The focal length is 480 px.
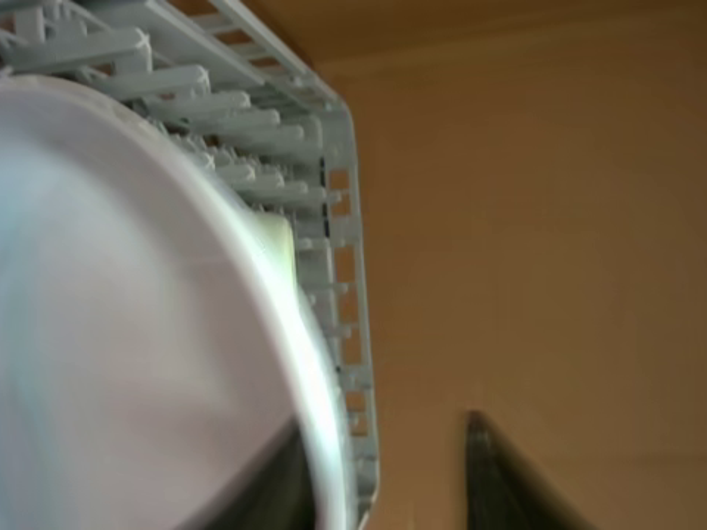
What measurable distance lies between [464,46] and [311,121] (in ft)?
0.869

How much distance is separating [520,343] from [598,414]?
0.152 meters

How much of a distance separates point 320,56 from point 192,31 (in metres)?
0.404

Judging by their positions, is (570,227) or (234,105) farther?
(570,227)

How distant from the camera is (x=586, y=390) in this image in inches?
26.32

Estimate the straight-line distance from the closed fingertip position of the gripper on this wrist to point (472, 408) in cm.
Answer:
66.9

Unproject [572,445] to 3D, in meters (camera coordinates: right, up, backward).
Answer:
(0.325, -0.268, -0.679)

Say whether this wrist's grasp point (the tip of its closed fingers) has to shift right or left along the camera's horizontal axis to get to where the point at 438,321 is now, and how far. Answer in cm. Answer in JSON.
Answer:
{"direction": "right", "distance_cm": 12.3}

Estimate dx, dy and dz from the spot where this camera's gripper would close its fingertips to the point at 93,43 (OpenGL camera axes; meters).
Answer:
(-0.153, 0.159, -0.186)

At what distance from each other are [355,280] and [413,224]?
0.530 feet

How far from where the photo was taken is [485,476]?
7.2 centimetres

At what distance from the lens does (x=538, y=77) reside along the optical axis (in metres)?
0.653

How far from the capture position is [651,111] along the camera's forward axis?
0.612 meters

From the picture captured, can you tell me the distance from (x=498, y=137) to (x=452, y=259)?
0.623ft

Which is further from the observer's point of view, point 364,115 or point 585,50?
point 364,115

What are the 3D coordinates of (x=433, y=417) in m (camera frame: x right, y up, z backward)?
(0.125, -0.235, -0.727)

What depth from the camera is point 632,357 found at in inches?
25.49

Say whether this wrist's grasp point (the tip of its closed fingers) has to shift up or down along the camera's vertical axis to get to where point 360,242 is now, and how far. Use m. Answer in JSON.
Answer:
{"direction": "up", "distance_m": 0.063}

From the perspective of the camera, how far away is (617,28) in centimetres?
61.5

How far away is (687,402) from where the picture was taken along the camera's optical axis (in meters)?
0.631

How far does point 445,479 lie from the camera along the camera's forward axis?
28.67 inches

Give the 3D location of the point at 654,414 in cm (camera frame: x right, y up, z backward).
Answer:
(43.1, -21.4, -64.4)

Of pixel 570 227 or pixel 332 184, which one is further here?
pixel 570 227

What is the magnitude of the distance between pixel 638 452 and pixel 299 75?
677 millimetres

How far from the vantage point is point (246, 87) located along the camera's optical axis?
1.458 feet
